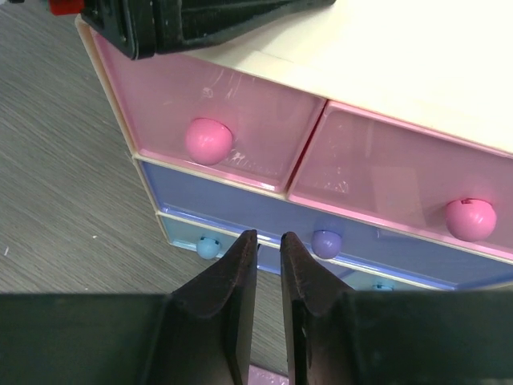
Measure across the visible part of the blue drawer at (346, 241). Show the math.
Physical span ≈ 22.3 cm
Opposite edges: (150, 186), (499, 284)
Apparent span = √((499 − 150)² + (284 − 186)²) = 362 px
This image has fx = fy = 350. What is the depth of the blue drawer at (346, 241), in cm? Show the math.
Distance from the camera = focal length × physical span / apparent span = 350 × 22.3 / 362 = 21.6 cm
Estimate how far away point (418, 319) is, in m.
0.033
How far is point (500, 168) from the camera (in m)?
0.119
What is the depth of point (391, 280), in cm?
25.2
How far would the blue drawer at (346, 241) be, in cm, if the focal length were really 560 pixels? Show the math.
Distance from the camera = focal length × physical span / apparent span = 560 × 22.3 / 362 = 34.5 cm
